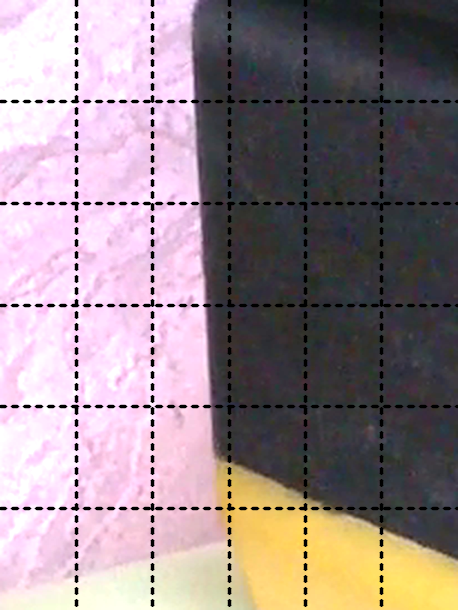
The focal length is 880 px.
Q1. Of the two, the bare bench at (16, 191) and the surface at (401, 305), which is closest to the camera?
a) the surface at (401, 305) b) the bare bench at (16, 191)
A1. a

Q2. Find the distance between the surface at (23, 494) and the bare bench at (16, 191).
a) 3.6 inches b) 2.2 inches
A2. b

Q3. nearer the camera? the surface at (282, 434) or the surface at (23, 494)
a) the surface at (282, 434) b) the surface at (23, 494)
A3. a

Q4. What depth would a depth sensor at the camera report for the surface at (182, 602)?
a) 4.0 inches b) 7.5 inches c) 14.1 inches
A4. a

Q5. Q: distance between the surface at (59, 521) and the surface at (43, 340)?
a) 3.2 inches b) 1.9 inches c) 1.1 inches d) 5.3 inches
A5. c

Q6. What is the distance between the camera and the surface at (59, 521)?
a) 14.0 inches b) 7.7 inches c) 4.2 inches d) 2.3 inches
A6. c

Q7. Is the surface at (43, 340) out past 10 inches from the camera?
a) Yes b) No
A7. b

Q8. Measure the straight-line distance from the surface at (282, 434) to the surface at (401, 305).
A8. 0.5 inches.

